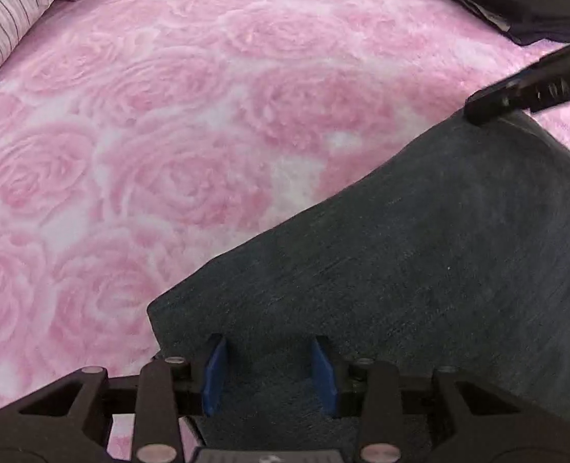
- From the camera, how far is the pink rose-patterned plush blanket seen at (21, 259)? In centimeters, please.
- Measured from the camera, the pink rose-patterned plush blanket seen at (21, 259) is 22.9 centimeters away.
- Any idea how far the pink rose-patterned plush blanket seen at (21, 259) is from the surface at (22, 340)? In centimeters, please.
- The 3D distance between the pink rose-patterned plush blanket seen at (21, 259) and the surface at (22, 340) comes to 6.4 centimeters.
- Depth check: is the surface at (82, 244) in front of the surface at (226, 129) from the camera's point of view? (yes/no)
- yes
